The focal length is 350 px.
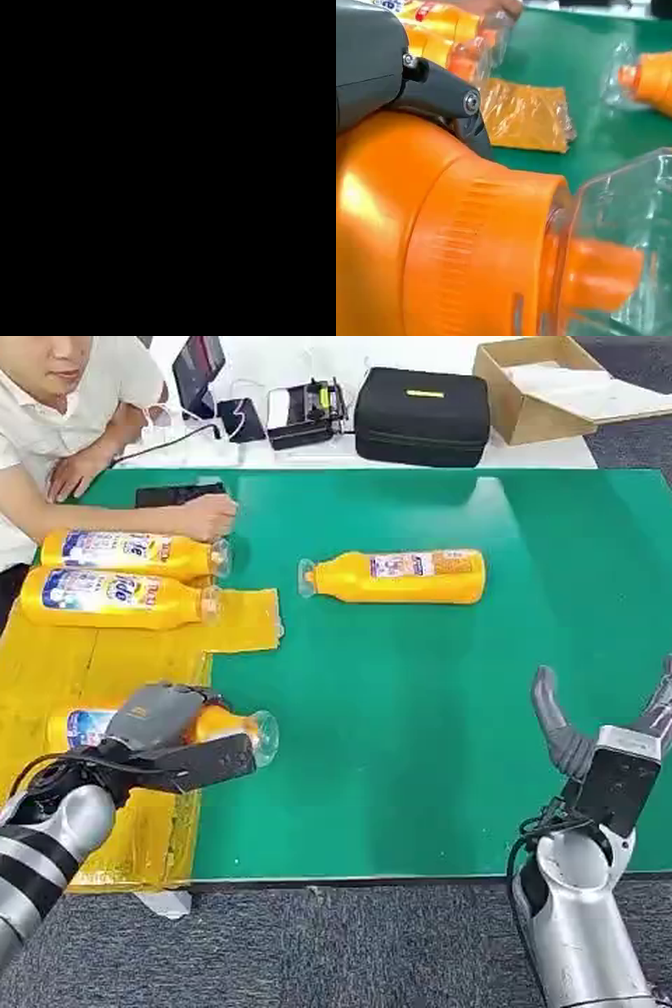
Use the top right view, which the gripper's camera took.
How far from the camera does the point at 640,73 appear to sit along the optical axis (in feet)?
1.195

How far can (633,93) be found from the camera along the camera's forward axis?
0.375m

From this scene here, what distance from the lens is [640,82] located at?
364 mm

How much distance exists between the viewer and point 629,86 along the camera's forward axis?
0.373m
